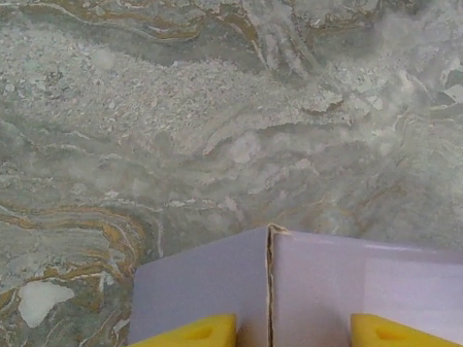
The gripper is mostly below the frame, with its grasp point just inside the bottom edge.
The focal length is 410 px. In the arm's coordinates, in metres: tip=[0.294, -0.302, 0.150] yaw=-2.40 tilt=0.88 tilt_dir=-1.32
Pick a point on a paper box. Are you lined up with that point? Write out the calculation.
Paper box: at (294, 285)
Spot straight below the gripper: (292, 337)
Offset right in the picture ≈ -0.003 m
Offset up in the picture ≈ 0.011 m
Picture right, in the arm's axes = (cos(yaw), sin(yaw)) = (cos(-2.40), sin(-2.40)) = (-0.737, -0.675)
Picture up, in the arm's axes = (-sin(yaw), cos(yaw)) = (0.675, -0.737)
Move = offset right × picture right + offset up × picture up = -0.003 × (-0.737, -0.675) + 0.011 × (0.675, -0.737) = (0.010, -0.006) m
Goal = tip + move = (0.294, -0.302) + (0.010, -0.006) = (0.304, -0.308) m
Distance to move = √(0.010² + (-0.006)²) = 0.012 m
Lined up (within 0.02 m)? 0.012 < 0.02, so yes
